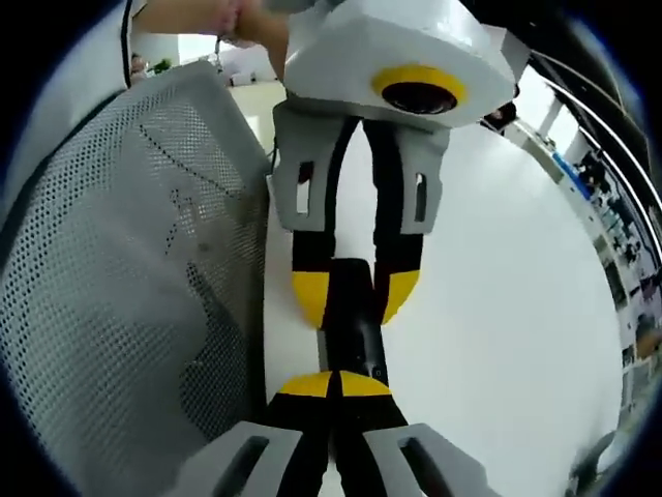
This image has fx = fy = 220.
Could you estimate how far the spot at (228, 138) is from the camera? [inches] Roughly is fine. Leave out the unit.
7
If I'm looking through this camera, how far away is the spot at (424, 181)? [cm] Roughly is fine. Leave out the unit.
11
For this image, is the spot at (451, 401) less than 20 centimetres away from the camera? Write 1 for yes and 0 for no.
1
